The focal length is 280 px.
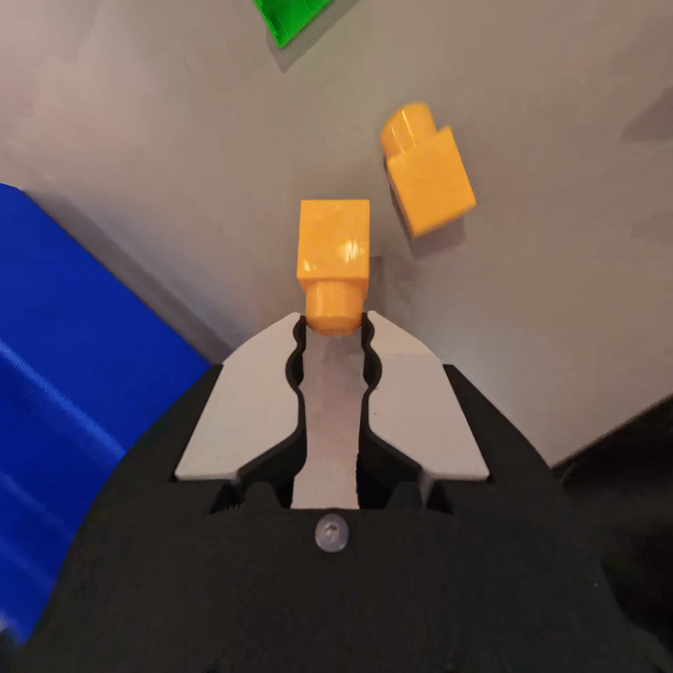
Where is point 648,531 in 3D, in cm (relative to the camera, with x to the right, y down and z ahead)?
(22.9, 14.3, 20.7)

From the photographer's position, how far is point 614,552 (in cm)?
22.7

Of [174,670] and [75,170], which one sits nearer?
[174,670]

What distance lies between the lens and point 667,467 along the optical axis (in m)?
0.202

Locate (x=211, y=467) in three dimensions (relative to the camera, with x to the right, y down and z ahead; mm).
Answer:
(-28, 29, 63)

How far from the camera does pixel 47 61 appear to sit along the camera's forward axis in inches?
7.64

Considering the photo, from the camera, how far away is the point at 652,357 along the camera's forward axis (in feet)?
0.534

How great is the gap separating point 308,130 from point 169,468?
0.623 feet

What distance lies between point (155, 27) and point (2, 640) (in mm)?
670

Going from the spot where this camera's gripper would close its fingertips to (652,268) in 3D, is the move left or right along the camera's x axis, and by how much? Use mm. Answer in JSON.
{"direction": "right", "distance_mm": 172}

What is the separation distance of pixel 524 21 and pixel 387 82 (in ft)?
0.225

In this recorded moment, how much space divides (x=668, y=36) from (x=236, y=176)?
229mm

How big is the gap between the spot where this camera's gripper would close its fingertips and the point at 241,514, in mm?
102

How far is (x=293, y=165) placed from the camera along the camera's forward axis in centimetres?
17.8

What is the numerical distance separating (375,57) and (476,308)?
153mm

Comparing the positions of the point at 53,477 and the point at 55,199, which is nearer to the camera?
the point at 55,199

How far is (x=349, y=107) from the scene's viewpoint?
0.164 meters

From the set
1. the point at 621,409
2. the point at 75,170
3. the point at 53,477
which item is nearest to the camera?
the point at 621,409

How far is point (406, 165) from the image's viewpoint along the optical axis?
138 mm

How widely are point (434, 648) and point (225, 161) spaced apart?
0.763ft

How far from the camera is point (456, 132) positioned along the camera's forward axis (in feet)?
0.512

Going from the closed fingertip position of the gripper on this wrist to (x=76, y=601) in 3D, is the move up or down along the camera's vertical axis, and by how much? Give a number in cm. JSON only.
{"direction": "down", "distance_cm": 5.1}

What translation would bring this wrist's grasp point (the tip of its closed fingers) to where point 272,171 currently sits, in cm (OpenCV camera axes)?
(-4.0, -9.7, 3.8)

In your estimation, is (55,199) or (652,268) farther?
(55,199)

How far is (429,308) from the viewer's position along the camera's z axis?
0.599 feet

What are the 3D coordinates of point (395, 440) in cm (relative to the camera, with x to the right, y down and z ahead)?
(1.4, 2.5, 6.9)

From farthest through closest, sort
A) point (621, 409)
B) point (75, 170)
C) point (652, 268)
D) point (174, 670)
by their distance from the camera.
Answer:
point (75, 170) > point (621, 409) > point (652, 268) > point (174, 670)
